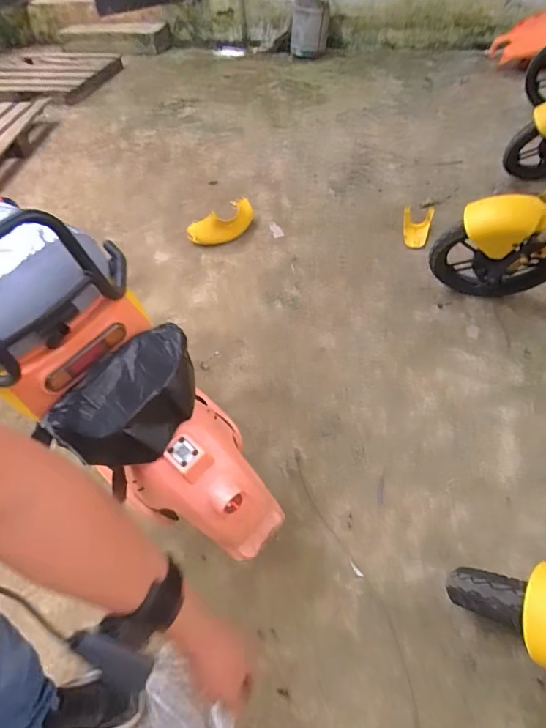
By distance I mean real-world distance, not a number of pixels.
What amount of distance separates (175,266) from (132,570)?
1551 mm

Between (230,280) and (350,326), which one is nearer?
(350,326)

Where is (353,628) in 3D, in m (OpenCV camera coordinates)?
(0.171, 0.565, 0.914)

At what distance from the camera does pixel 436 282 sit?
1578 millimetres

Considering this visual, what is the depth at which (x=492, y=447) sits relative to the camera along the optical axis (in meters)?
1.151

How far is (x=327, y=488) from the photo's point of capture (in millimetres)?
1118

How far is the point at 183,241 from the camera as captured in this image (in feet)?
6.063

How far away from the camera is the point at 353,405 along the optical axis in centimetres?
128.7

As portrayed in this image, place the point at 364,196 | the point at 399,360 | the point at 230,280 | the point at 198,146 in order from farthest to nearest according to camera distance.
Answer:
the point at 198,146
the point at 364,196
the point at 230,280
the point at 399,360

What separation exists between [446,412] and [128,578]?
1.080 meters

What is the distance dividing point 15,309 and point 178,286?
3.722ft

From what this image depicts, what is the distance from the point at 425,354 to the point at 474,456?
14.27 inches

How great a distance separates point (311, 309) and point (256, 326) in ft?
0.681

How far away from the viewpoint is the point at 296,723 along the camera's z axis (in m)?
0.829

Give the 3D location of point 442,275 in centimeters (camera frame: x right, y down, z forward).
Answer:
(58.5, -30.4, 147.9)

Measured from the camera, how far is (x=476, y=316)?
1.459 meters

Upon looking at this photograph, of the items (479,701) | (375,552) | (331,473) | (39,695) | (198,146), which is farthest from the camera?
(198,146)

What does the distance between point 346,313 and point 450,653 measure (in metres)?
1.004

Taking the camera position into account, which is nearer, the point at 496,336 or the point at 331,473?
the point at 331,473

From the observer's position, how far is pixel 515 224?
1.171 meters

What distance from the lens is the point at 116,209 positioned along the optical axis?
1977mm

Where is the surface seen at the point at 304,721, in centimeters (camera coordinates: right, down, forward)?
(6.0, 69.2, 83.0)
